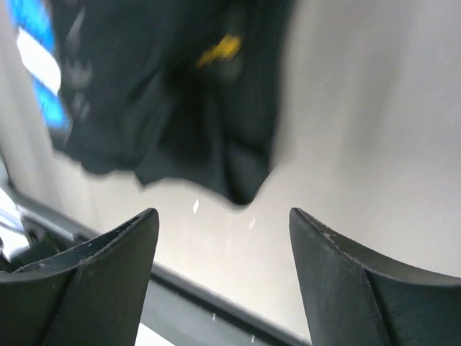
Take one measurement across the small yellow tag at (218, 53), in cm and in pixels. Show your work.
True span ~ 2.9 cm
Endpoints: (207, 63), (239, 38)
Span in the image = sqrt((239 - 207)**2 + (63 - 38)**2) = 41 px
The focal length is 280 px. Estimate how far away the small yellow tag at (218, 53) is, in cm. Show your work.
Depth = focal length * true span / span in the image = 280 * 2.9 / 41 = 19.8 cm
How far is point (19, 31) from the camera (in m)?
0.235
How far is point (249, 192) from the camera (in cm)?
22.8
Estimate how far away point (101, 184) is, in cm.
35.3
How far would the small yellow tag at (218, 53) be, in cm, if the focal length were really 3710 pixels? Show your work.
Depth = focal length * true span / span in the image = 3710 * 2.9 / 41 = 262.4 cm
